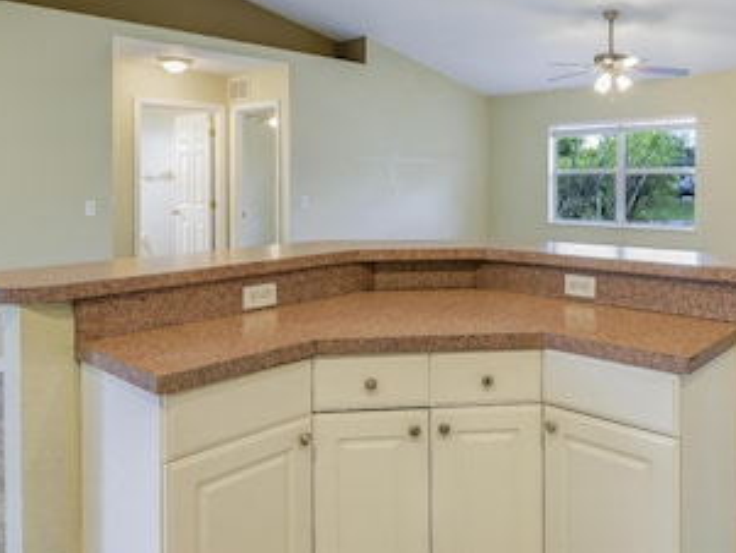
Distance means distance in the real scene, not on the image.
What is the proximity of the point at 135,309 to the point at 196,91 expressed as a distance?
5.58m

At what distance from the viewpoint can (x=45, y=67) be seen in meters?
4.97

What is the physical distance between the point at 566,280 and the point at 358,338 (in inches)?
31.8

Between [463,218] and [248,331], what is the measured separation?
618cm

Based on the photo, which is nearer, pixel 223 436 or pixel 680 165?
pixel 223 436

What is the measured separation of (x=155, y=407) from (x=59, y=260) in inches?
160

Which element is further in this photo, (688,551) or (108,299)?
(108,299)

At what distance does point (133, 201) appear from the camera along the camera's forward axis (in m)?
6.60

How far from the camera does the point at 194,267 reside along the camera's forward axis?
197cm

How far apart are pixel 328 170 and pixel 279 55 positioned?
111 centimetres

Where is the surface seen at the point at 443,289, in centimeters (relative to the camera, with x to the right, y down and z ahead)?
(28, 4, 241)

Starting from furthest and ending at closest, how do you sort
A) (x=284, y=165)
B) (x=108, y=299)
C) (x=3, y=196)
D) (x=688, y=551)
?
(x=284, y=165) → (x=3, y=196) → (x=108, y=299) → (x=688, y=551)

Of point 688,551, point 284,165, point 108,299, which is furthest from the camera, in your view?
point 284,165

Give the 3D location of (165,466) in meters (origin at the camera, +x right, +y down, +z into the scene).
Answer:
(-0.39, 0.38, 1.50)

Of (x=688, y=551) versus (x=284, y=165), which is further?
(x=284, y=165)

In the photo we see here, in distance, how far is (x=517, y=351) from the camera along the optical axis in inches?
66.6

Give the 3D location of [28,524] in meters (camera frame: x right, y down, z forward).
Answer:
(-0.75, 0.55, 1.75)

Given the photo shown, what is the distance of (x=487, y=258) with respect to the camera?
7.71ft

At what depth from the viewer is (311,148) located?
6387 millimetres

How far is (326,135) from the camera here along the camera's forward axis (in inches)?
255

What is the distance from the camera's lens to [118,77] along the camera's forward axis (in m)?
6.59

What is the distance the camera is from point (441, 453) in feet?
5.71

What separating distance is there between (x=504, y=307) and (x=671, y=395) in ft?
2.18
